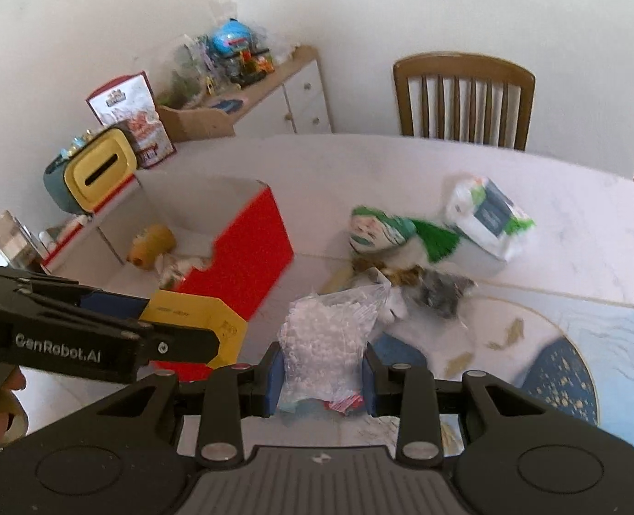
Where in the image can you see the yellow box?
(191, 318)

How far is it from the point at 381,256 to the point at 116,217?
1.251 ft

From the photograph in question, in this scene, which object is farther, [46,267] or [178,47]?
[178,47]

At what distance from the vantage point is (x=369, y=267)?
348mm

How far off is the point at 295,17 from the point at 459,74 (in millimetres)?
584

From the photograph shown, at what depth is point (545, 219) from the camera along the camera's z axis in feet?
1.25

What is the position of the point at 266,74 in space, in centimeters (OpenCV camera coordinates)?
(-15.5, -56.0, 94.0)

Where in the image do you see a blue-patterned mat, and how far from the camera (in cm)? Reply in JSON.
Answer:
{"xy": [566, 375], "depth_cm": 24.0}

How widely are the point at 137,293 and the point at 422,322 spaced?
0.36 m

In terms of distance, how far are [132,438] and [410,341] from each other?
0.29 metres

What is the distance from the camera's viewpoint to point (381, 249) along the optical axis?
0.37m

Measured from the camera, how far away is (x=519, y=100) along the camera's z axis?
0.82 m

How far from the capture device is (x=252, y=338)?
0.34 m

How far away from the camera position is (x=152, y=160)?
0.70m

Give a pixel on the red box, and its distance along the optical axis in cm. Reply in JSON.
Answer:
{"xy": [250, 247], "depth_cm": 33.7}

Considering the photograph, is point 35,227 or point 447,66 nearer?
point 35,227

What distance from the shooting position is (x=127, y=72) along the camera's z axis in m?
0.74

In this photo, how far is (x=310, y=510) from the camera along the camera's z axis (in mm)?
41

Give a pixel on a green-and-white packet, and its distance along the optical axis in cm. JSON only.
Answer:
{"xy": [383, 231], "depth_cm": 36.4}

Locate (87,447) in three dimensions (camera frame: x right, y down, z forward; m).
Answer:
(-0.044, 0.036, 0.047)

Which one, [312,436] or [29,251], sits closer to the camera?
[312,436]

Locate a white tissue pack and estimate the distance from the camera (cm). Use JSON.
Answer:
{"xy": [489, 219], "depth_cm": 35.1}
